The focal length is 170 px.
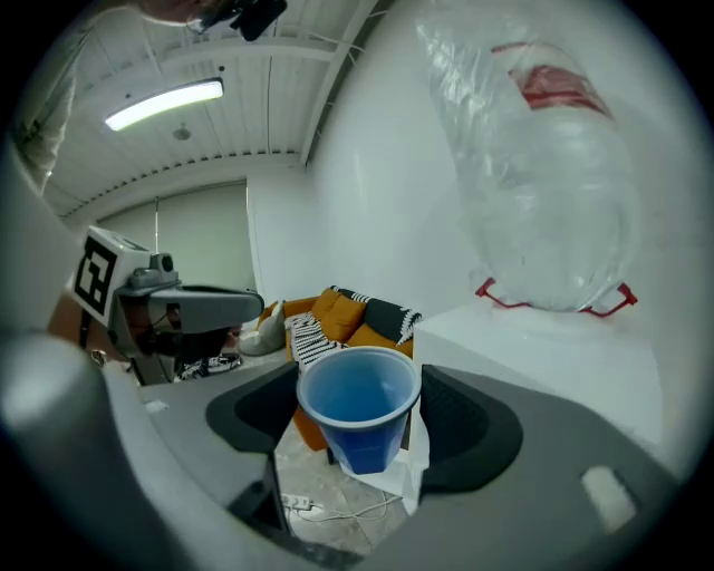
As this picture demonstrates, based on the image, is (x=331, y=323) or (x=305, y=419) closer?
(x=305, y=419)

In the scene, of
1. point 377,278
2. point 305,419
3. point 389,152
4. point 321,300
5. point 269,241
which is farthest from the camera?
point 269,241

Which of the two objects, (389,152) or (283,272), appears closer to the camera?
(389,152)

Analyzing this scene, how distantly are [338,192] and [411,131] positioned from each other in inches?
40.73

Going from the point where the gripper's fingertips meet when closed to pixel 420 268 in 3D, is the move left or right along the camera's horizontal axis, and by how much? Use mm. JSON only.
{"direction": "right", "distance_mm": 295}

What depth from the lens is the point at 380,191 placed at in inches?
38.30

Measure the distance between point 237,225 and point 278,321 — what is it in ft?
5.820

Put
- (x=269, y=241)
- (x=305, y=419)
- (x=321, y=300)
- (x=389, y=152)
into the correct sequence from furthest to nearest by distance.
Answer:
(x=269, y=241) → (x=321, y=300) → (x=389, y=152) → (x=305, y=419)

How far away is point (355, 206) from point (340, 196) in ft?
1.147

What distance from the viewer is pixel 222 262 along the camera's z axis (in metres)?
2.242

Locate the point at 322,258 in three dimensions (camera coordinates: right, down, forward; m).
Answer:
(-0.554, -0.353, 2.413)

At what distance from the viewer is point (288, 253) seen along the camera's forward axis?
2.417m

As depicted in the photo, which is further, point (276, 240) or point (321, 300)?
point (276, 240)

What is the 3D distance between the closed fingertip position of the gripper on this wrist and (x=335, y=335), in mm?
1102

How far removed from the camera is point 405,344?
2.563ft

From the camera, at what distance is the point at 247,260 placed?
2398 mm

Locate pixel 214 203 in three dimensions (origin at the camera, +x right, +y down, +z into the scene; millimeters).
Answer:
(-2365, -1277, 2082)

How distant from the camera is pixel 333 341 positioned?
1102mm

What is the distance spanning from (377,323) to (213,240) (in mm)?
2838

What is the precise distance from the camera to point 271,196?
2271mm

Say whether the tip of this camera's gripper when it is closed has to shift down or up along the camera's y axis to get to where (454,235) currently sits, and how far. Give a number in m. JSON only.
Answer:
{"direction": "up", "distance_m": 0.232}

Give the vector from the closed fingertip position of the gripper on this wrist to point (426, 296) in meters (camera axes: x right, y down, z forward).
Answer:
(0.325, 0.014, 0.680)

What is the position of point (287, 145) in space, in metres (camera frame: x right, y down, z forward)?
(-1.129, -2.098, 2.052)

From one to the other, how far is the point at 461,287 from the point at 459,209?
297mm

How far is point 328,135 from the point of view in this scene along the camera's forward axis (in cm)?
157.0

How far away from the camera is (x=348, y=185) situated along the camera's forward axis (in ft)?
4.395

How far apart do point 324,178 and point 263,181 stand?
1.134 meters
